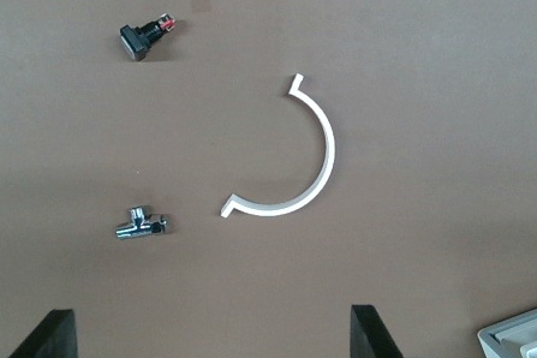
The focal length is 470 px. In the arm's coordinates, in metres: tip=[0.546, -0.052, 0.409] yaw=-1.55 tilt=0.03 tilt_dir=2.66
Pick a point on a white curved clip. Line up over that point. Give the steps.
White curved clip: pixel (234, 202)
Spot straight below the gripper: (241, 155)
Error right in the picture ≈ -0.009 m
Error up in the picture ≈ -0.055 m
Picture right, in the arm's axes = (cos(yaw), sin(yaw)) = (cos(-1.55), sin(-1.55)) = (0.021, -1.000)
Picture up, in the arm's axes = (-sin(yaw), cos(yaw)) = (1.000, 0.021)
Move = error right × picture right + error up × picture up = -0.009 × (0.021, -1.000) + (-0.055) × (1.000, 0.021) = (-0.055, 0.008) m
Goal = tip + move = (0.546, -0.052) + (-0.055, 0.008) = (0.491, -0.044) m
Distance to move = √((-0.055)² + 0.008²) = 0.056 m
Already lined up (within 0.02 m)? 0.056 ≥ 0.02, so no
